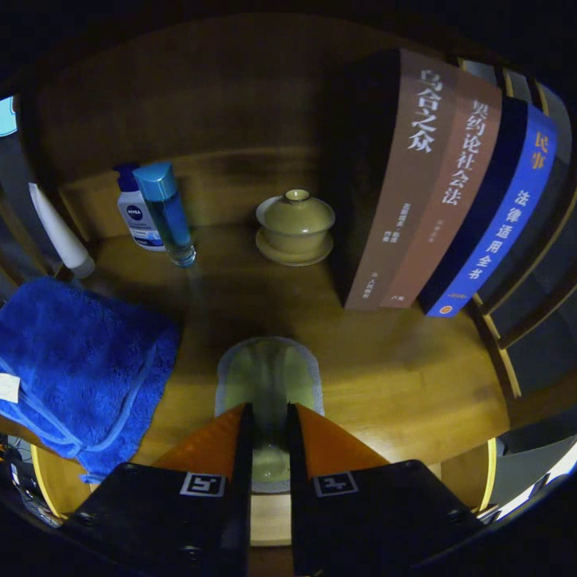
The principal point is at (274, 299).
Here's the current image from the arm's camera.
**Question:** I need the 3D location of the white tube in the camera's coordinate frame (x forward, y right, z up). What is it in inches?
**Answer:** (9.7, -9.9, 2.9)

